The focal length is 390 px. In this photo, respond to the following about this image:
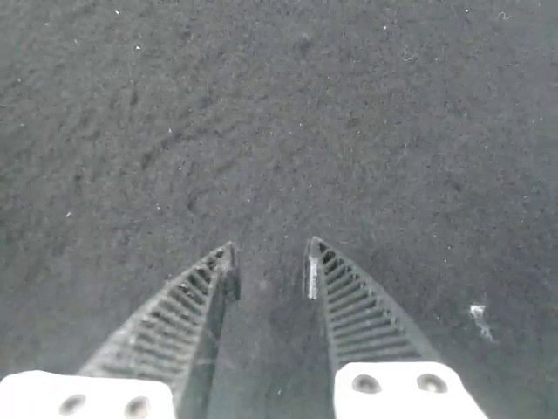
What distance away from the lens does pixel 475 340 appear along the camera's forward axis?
160 millimetres

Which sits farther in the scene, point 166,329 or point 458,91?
point 458,91

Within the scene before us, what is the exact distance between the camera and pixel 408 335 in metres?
0.092

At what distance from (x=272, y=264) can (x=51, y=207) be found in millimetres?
95

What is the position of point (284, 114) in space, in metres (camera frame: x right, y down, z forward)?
(0.005, -0.042, 0.185)

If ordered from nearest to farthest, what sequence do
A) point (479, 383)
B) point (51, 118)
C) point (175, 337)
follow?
1. point (175, 337)
2. point (479, 383)
3. point (51, 118)

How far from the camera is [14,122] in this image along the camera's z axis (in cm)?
17.5

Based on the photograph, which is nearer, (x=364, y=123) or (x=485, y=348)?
(x=485, y=348)

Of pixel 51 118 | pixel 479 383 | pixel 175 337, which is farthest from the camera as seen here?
pixel 51 118

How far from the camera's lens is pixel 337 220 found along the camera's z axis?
171 millimetres

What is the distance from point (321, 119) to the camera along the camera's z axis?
0.609 feet

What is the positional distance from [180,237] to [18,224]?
0.216 feet

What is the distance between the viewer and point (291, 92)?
189 millimetres

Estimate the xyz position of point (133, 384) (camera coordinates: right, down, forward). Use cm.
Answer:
(-2.7, 3.4, 7.6)

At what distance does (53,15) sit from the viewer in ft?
0.632

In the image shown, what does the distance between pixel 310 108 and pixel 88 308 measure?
128 millimetres

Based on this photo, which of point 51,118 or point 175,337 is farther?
point 51,118

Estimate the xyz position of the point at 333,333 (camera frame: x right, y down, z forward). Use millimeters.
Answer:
(14, 31, 96)

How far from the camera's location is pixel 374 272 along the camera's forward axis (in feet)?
0.544

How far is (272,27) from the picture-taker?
19.9cm

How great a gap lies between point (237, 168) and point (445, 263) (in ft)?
0.322

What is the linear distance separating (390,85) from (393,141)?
0.030m

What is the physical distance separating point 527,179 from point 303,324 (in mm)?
123
